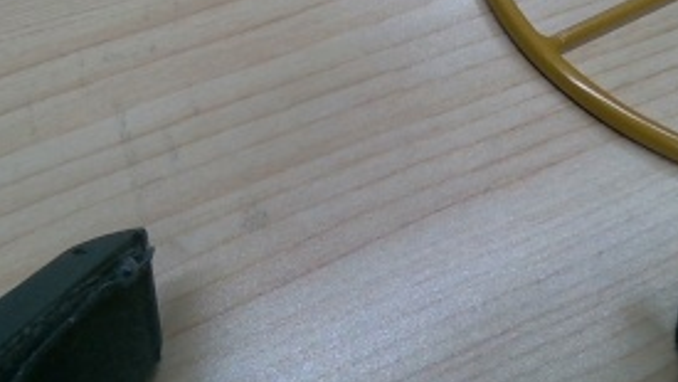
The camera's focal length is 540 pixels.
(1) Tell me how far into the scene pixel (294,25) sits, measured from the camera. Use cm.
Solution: Roughly 16.0 cm from the viewpoint.
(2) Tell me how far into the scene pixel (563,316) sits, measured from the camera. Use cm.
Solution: Roughly 11.4 cm from the viewpoint.
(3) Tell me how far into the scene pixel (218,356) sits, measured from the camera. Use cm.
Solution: Roughly 11.5 cm from the viewpoint.
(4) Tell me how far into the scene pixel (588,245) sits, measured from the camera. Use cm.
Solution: Roughly 12.2 cm from the viewpoint.
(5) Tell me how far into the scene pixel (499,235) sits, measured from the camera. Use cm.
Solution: Roughly 12.5 cm from the viewpoint.
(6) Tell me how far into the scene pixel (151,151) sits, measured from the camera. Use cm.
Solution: Roughly 14.1 cm from the viewpoint.
